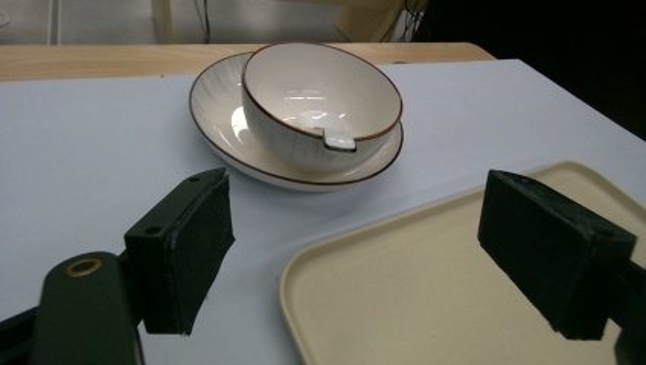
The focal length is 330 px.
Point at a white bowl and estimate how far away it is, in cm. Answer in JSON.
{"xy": [322, 101], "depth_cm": 27.7}
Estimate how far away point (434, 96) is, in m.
0.41
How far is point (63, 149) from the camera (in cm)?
23.2
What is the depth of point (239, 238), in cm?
21.7
